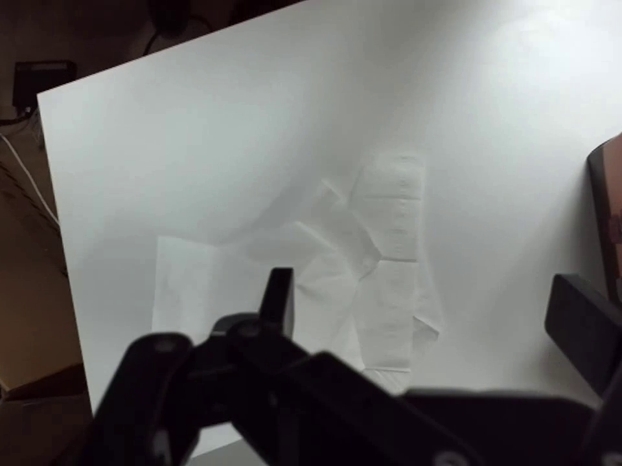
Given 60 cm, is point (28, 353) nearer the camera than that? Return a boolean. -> False
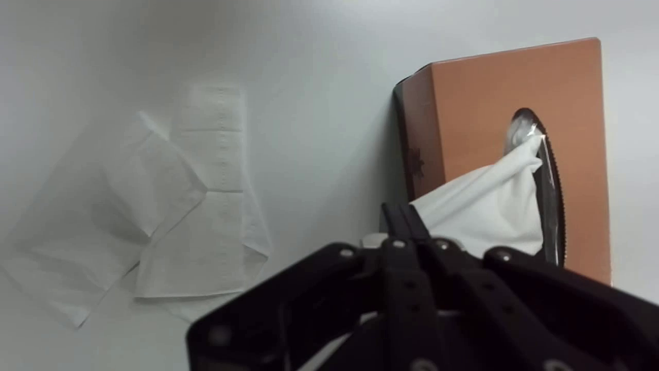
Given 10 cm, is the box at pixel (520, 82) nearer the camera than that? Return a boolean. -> False
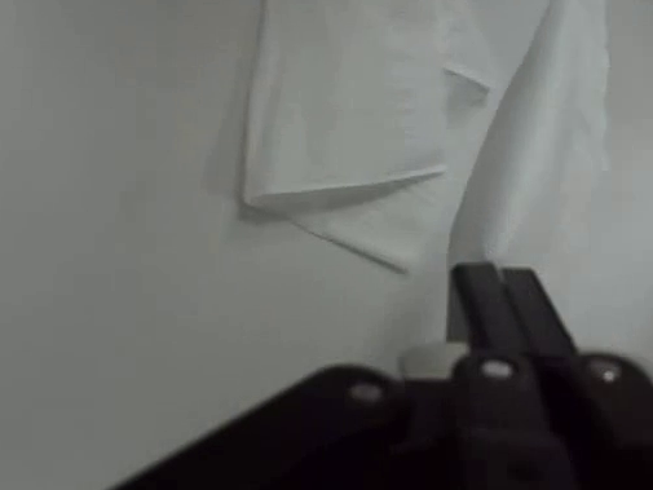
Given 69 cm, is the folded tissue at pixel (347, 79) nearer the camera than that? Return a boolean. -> True
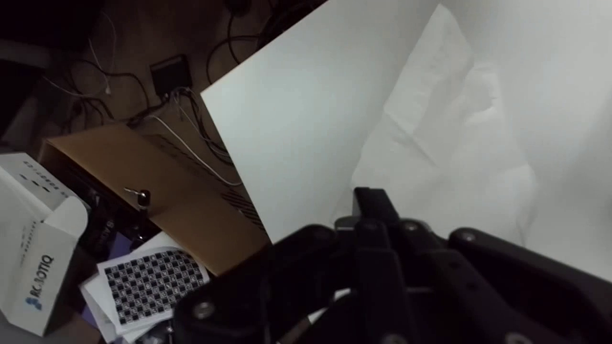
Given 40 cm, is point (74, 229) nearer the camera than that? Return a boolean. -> False
